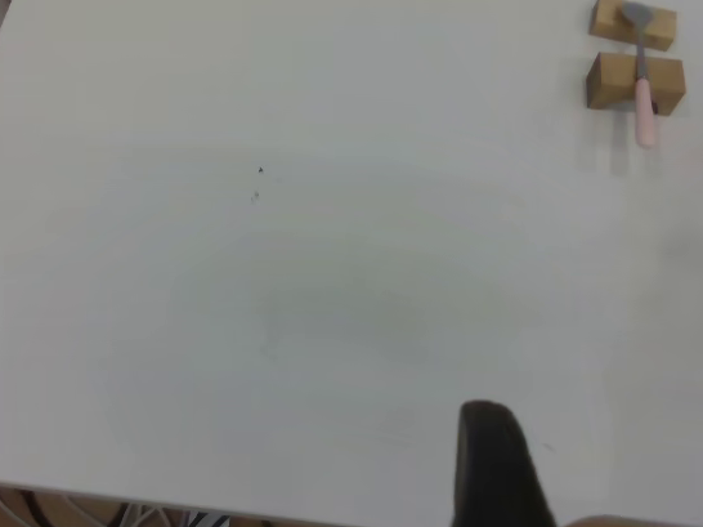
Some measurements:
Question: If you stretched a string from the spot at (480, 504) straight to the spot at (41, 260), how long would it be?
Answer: 476mm

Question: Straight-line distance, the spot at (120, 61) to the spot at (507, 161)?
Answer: ~298mm

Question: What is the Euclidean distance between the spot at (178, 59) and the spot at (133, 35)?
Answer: Looks like 42mm.

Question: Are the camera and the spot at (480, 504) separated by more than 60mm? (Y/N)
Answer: Y

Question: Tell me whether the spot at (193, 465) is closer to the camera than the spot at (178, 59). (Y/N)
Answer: Y

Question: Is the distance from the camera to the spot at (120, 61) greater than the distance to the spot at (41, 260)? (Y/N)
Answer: Y

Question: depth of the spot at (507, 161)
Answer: The camera is 573mm from the spot at (507, 161).

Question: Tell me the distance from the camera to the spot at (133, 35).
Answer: Somewhere near 609mm.

